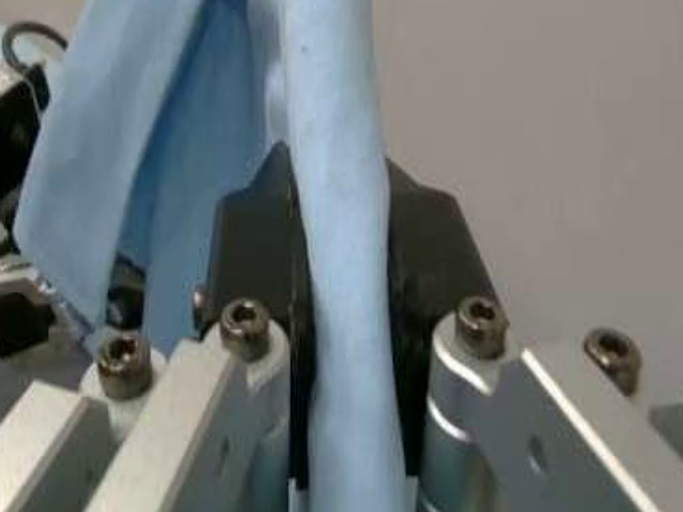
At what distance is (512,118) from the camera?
66.2 cm

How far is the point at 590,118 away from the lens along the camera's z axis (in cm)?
61.6

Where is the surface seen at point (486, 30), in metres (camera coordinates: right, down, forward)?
(0.153, -0.181, 0.658)

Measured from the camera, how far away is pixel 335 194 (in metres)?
0.114

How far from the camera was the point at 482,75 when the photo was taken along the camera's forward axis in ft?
2.201

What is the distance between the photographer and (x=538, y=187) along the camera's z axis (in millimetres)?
660

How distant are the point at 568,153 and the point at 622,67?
0.079 m

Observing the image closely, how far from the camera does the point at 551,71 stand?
62.8 centimetres

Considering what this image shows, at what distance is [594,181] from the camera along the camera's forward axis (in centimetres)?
62.6

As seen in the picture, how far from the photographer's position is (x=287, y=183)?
12.5cm

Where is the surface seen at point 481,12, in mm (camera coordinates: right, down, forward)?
(147, -196, 655)

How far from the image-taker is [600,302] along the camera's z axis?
646 millimetres

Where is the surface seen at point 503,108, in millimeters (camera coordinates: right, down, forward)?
(171, -119, 667)
